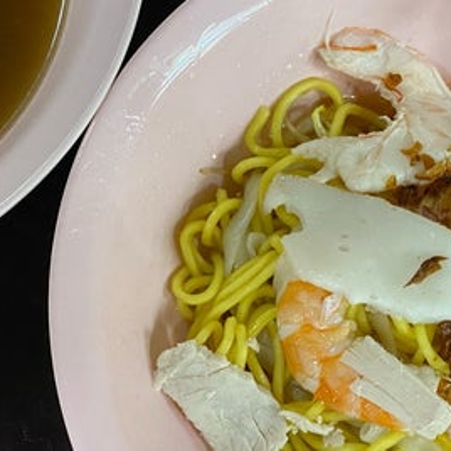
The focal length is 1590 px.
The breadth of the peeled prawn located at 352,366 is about 0.9 in.
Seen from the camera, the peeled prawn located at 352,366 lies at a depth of 18.4 in.
